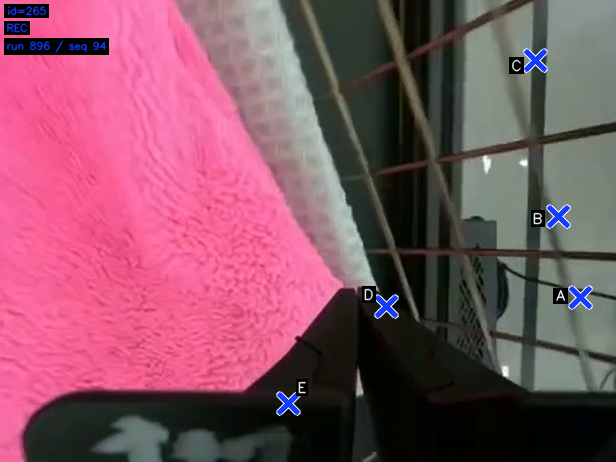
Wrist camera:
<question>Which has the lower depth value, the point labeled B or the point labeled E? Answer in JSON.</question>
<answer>{"estimate": "point labeled E"}</answer>
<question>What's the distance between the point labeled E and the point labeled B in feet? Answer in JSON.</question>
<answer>{"estimate_ft": 5.4}</answer>
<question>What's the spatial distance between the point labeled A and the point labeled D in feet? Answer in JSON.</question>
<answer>{"estimate_ft": 5.7}</answer>
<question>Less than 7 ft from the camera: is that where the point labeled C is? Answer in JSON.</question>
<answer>{"estimate": true}</answer>
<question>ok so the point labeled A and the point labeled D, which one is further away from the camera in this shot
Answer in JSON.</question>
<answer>{"estimate": "point labeled A"}</answer>
